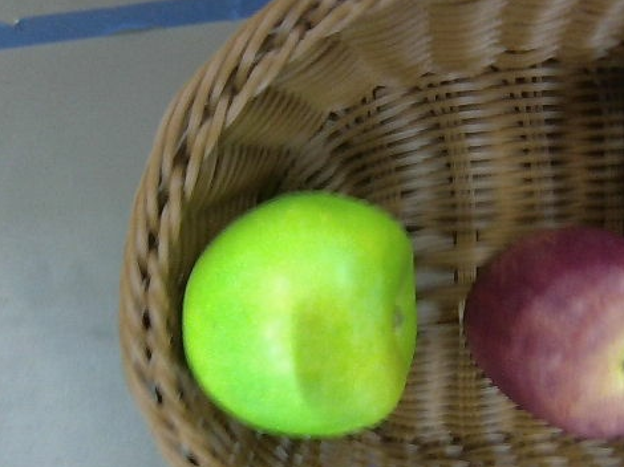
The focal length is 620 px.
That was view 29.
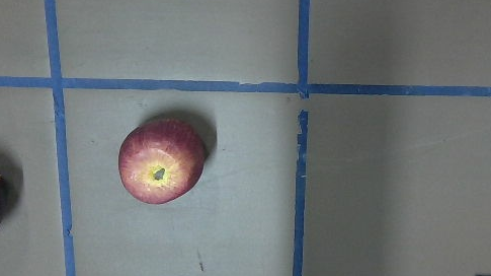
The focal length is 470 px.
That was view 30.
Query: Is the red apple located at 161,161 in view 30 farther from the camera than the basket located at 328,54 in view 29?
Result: yes
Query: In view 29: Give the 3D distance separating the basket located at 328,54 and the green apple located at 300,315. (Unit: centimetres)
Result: 8.2
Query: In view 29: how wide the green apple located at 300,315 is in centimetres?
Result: 7.9
